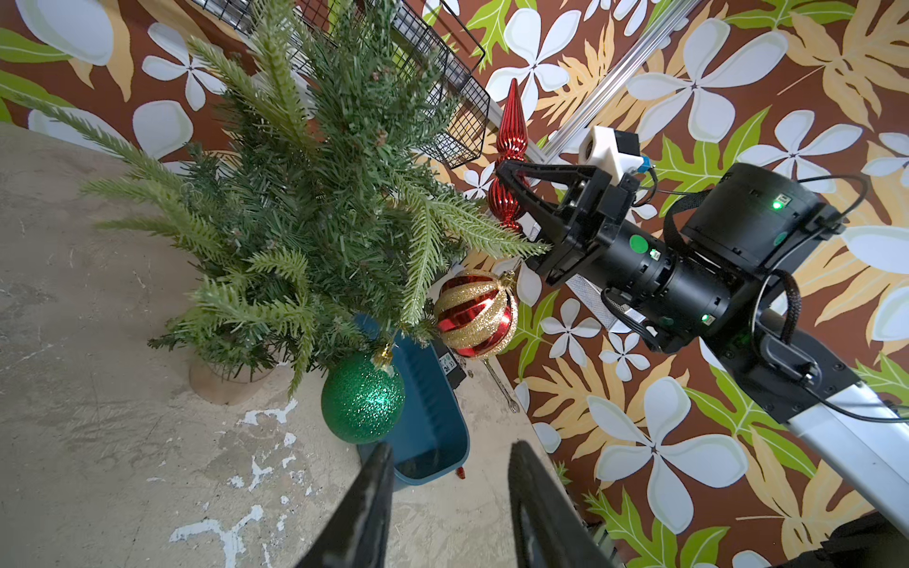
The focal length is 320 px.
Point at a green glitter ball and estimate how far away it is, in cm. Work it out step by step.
Position in the image: (377, 401)
Opposite edges: (326, 380), (397, 420)
Apparent span = √((397 − 326)² + (420 − 380)²) = 81 px
Actual span ≈ 5.6 cm
Depth = focal length × actual span ÷ apparent span = 320 × 5.6 ÷ 81 = 22.1 cm
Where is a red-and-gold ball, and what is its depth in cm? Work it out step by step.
Position in the image: (477, 302)
Opposite edges: (434, 314), (517, 314)
Apparent span = 517 − 434 = 83 px
Actual span ≈ 6.5 cm
Depth = focal length × actual span ÷ apparent span = 320 × 6.5 ÷ 83 = 25.1 cm
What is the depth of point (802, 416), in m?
0.224
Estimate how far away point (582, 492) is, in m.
0.716
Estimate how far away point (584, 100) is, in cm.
79.7
